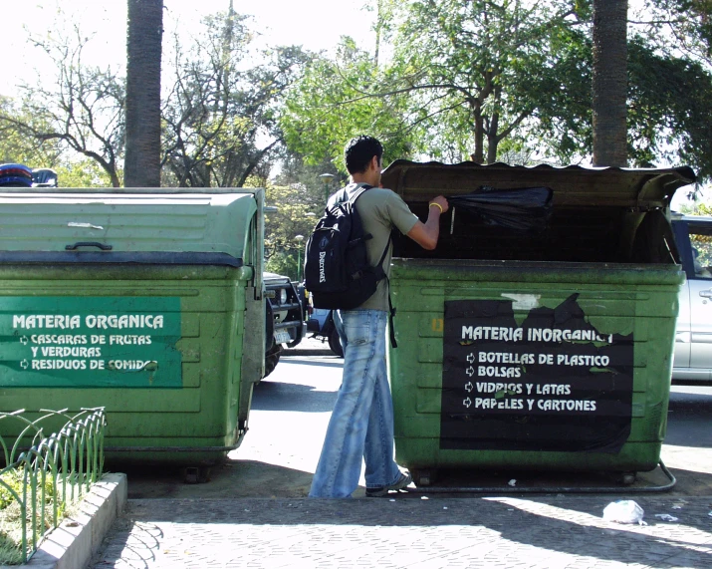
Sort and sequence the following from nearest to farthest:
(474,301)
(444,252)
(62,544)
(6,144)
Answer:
1. (62,544)
2. (474,301)
3. (444,252)
4. (6,144)

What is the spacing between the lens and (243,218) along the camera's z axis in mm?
5023

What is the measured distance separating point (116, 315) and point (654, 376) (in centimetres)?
316

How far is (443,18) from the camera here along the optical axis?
16.8 m

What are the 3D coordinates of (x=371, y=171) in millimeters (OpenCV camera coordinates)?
(88, -620, 4551)

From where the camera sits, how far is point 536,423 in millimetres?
4750

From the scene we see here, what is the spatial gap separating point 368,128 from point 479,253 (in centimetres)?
1251

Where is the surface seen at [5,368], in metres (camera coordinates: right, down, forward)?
(-2.07, 0.49, 4.88)

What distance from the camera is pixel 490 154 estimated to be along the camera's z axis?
57.3 ft

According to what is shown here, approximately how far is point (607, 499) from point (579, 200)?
7.13 feet

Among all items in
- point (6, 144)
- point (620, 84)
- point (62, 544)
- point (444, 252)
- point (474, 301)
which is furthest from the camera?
point (6, 144)

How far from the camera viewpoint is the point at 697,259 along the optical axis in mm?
8281

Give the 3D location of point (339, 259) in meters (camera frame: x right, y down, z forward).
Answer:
(-0.09, -0.13, 4.25)

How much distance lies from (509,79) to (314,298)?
1315 cm

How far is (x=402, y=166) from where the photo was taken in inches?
192

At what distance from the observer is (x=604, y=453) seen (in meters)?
4.77

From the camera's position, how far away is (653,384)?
4.76 metres

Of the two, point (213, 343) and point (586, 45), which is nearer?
point (213, 343)

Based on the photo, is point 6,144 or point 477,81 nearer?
point 477,81

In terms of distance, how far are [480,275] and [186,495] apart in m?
2.17

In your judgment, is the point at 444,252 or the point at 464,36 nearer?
the point at 444,252

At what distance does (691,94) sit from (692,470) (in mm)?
13224

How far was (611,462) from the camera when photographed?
15.7 feet
